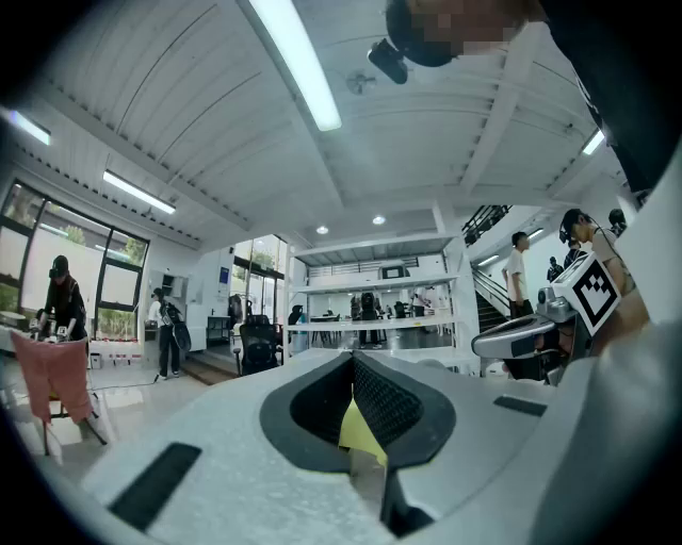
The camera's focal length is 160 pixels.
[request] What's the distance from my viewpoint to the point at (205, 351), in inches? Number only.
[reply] 105.3
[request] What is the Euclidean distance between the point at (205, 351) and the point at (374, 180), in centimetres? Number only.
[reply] 469.2
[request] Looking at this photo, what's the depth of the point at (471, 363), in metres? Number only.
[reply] 1.272
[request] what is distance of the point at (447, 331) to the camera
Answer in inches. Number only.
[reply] 152.4
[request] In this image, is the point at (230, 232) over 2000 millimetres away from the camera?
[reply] yes
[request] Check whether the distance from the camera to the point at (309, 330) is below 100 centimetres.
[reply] no
